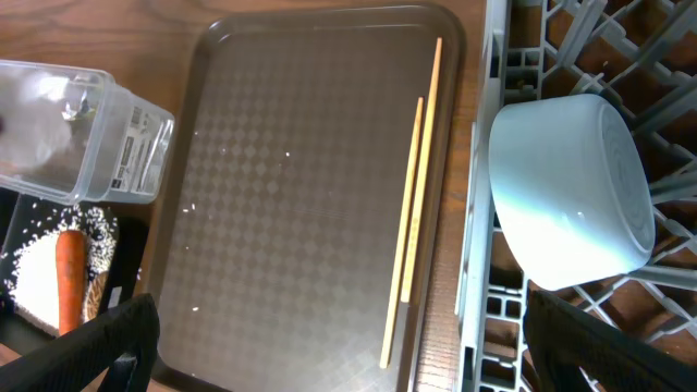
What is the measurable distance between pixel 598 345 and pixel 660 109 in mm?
276

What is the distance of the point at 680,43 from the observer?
26.0 cm

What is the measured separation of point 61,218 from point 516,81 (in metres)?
0.561

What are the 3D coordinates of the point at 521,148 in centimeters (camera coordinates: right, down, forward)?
(9.2, -2.4, 18.5)

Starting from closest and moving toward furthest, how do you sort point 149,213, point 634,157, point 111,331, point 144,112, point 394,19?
point 111,331
point 634,157
point 394,19
point 144,112
point 149,213

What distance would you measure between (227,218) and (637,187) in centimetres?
34.4

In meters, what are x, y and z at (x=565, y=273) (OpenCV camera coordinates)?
(0.118, 0.042, 0.187)

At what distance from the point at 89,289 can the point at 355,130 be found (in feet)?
1.234

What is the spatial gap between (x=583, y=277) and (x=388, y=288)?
0.157 metres

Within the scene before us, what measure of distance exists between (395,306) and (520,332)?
0.740 feet

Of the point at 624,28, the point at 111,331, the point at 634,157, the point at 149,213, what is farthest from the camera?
the point at 149,213

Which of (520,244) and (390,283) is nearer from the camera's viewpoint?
(520,244)

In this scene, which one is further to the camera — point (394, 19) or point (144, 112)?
point (144, 112)

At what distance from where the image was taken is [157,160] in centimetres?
40.1

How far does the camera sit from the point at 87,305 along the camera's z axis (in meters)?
0.400

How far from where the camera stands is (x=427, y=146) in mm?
316

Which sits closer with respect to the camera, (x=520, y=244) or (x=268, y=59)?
(x=520, y=244)

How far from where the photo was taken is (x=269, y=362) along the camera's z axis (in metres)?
0.339

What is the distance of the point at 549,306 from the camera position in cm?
8.0

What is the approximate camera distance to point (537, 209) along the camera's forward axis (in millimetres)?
176

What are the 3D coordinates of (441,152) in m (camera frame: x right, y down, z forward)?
(0.085, -0.036, 0.311)

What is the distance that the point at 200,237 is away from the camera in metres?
0.386

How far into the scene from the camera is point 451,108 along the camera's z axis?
1.027ft
